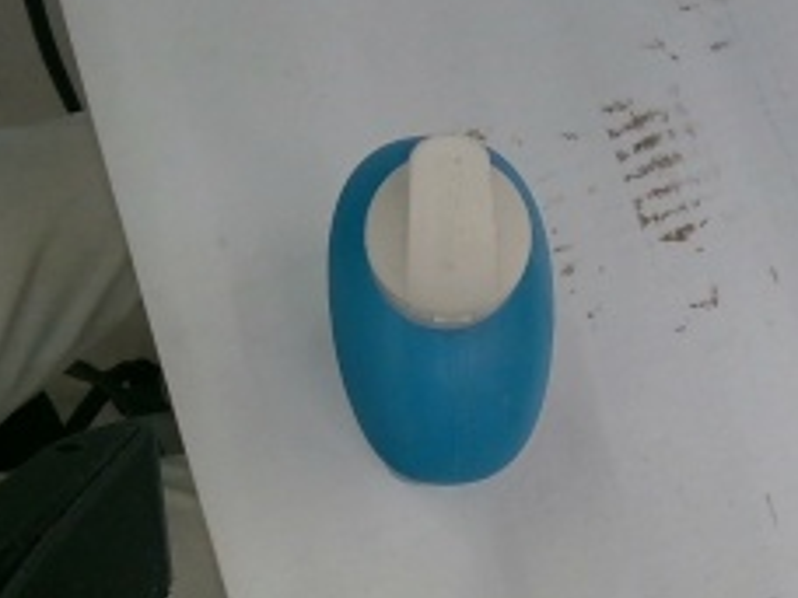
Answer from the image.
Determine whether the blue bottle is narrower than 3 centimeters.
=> Nope
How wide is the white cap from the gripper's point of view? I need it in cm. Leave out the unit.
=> 3.2
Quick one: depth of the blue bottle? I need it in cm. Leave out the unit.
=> 14.3
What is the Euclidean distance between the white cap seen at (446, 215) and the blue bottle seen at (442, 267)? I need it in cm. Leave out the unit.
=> 1.0
